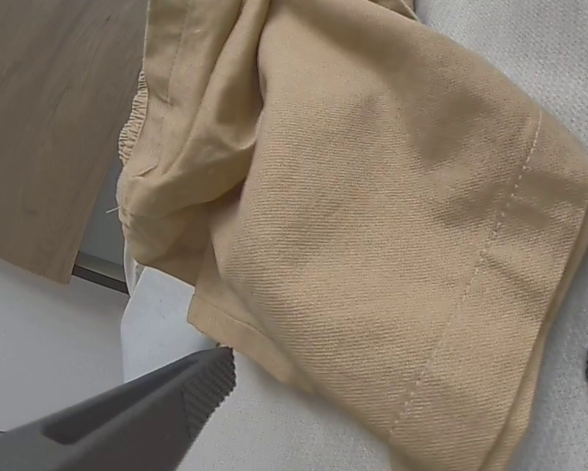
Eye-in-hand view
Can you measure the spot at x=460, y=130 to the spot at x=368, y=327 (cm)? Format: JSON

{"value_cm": 5.3}

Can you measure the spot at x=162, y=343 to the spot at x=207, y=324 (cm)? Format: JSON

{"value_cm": 14.5}

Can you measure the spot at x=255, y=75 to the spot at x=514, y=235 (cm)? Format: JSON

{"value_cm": 10.0}

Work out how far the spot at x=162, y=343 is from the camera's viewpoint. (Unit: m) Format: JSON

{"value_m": 0.290}

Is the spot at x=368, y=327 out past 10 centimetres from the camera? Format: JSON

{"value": false}

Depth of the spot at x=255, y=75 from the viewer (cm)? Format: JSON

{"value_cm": 12.7}

